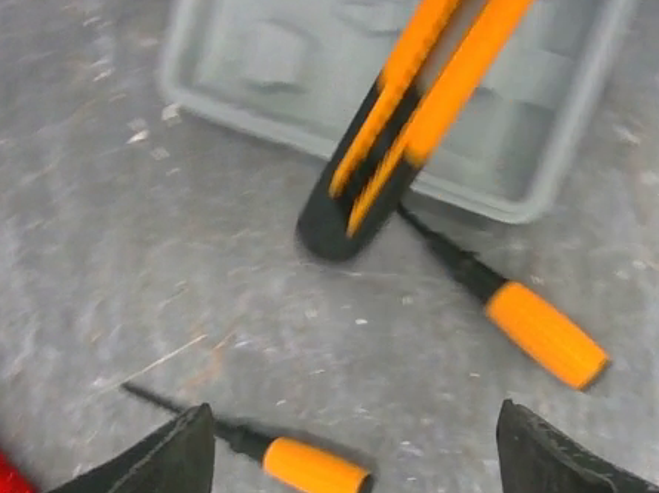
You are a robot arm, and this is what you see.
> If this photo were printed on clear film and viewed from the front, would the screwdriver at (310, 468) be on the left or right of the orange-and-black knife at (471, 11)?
left
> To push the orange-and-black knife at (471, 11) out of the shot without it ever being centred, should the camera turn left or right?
left
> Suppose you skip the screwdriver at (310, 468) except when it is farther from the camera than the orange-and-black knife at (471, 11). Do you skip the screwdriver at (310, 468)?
no
